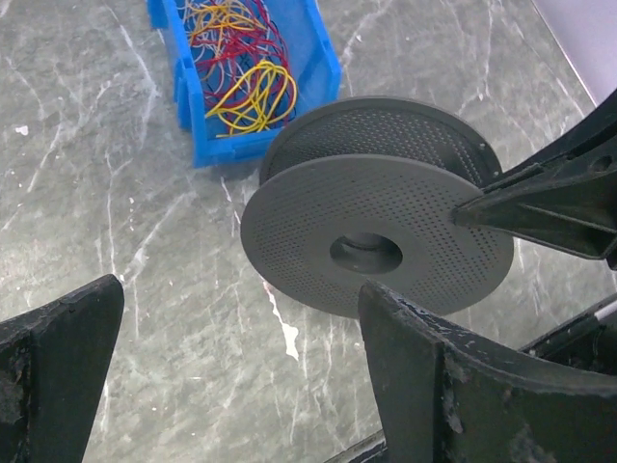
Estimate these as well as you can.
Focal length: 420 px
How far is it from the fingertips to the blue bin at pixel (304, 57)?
14.6 in.
